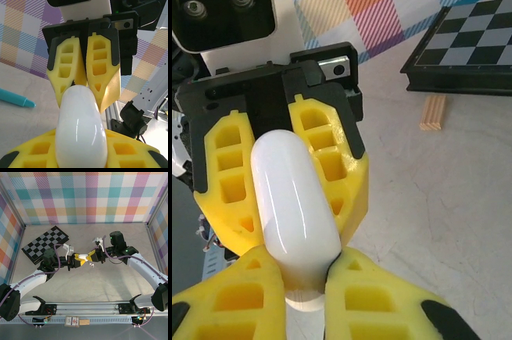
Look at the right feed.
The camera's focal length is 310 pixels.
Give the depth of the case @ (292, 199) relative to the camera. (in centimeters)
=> About 8.7 centimeters.
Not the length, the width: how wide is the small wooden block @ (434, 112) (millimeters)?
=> About 29 millimeters.
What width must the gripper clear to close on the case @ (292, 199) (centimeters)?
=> About 2.0 centimeters.
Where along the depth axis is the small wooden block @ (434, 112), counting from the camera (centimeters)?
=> About 45.4 centimeters.
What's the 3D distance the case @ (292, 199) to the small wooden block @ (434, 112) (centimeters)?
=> About 42.6 centimeters.
